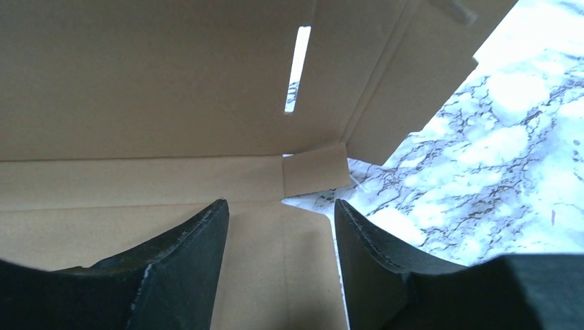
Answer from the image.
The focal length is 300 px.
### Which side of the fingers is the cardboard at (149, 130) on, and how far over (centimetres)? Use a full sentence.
Centering the tool tip on the cardboard at (149, 130) calls for a sideways translation of 6.3 centimetres to the left.

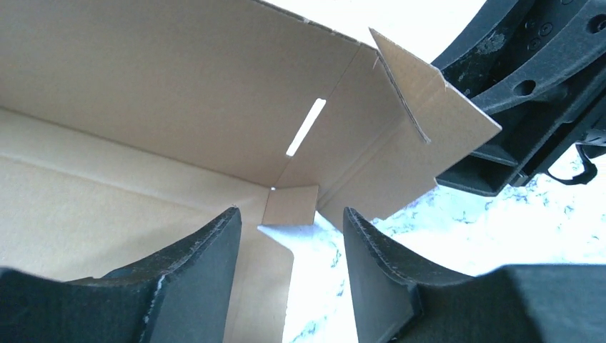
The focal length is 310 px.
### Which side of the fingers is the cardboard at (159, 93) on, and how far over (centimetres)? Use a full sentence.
Centering the tool tip on the cardboard at (159, 93) calls for a sideways translation of 6.6 centimetres to the left.

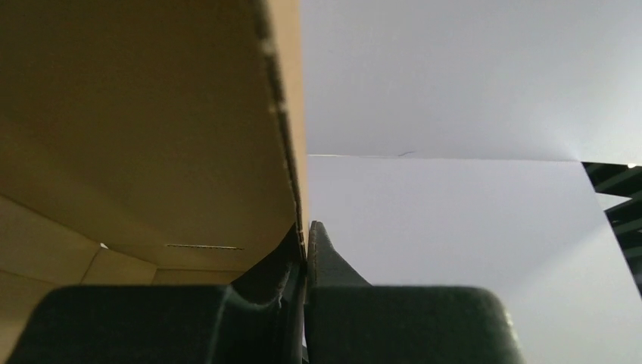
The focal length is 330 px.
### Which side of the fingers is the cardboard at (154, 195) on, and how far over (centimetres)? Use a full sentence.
Centering the tool tip on the cardboard at (154, 195) calls for a sideways translation of 7.0 centimetres to the left.

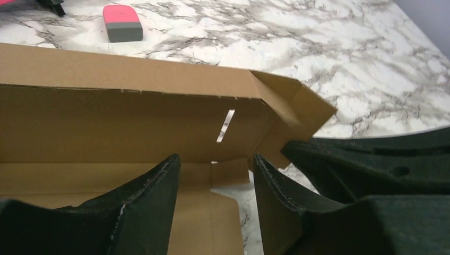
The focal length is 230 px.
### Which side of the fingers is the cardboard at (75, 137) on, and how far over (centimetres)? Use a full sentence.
Centering the tool tip on the cardboard at (75, 137) calls for a sideways translation of 10.4 centimetres to the left.

